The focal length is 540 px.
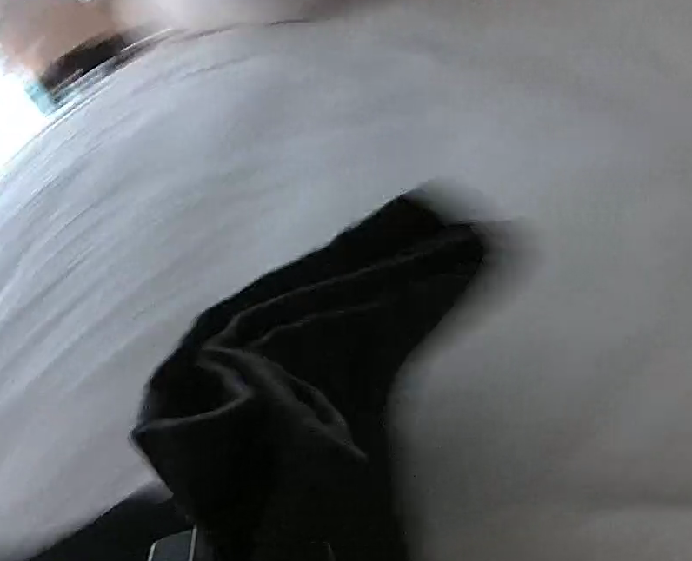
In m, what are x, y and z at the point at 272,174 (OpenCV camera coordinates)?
(-0.069, -0.103, 0.516)

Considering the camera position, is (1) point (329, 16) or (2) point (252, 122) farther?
(1) point (329, 16)

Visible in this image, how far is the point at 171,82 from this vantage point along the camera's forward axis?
1000 mm

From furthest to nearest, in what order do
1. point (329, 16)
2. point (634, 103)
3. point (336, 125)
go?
1. point (329, 16)
2. point (336, 125)
3. point (634, 103)

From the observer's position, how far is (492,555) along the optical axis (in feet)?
0.640

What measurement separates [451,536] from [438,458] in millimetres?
38

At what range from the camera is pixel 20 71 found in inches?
70.74

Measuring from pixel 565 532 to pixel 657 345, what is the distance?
110mm

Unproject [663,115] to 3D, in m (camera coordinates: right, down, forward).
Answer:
(0.270, -0.143, 0.380)

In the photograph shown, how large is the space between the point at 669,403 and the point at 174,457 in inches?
9.02

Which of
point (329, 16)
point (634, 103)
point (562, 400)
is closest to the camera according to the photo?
point (562, 400)

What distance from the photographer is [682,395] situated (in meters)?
0.220

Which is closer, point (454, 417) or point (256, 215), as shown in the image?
point (454, 417)

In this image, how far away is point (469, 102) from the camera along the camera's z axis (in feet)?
1.612

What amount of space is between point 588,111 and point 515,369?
0.278m

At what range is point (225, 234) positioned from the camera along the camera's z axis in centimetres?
46.4

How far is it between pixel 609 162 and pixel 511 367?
0.201 m

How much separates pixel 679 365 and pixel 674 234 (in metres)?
0.100

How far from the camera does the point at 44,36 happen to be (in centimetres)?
174.0

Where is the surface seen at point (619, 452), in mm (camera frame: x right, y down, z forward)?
(127, 71, 213)

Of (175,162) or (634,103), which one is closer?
(634,103)

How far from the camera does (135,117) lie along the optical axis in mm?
912

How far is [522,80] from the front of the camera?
0.492m
